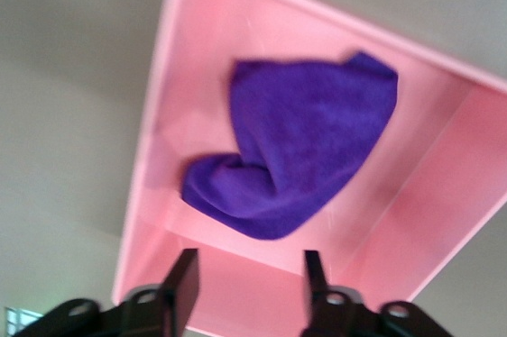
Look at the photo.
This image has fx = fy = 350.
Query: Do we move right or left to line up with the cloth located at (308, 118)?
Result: right
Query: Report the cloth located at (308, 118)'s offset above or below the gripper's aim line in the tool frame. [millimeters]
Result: up 64
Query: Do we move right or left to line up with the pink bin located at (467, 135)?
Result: right
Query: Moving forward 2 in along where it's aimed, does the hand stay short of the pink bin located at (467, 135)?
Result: Yes
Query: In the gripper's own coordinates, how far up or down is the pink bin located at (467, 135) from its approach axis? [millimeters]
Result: up 51
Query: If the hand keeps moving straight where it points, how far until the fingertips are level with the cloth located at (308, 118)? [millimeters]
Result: 139
